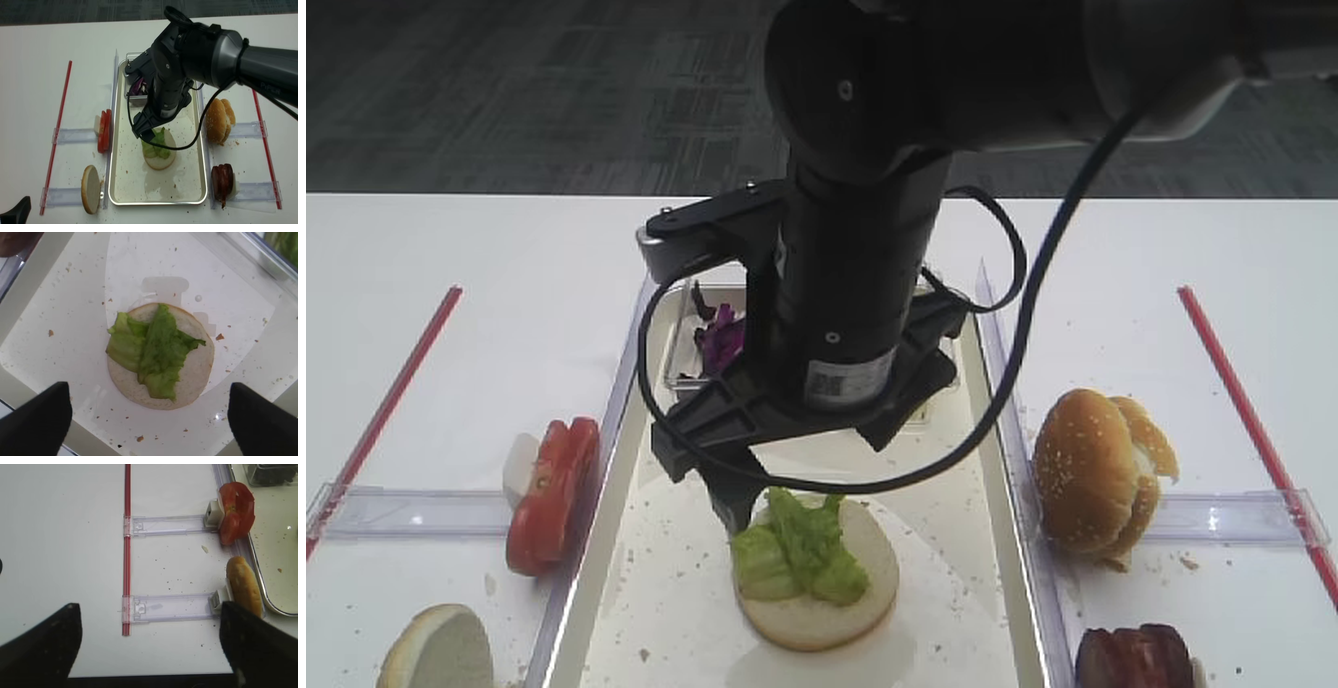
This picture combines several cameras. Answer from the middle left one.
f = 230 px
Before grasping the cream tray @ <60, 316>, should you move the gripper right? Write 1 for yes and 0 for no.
0

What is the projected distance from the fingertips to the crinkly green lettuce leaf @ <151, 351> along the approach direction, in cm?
6.9

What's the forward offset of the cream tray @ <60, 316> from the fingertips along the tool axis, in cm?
10.4

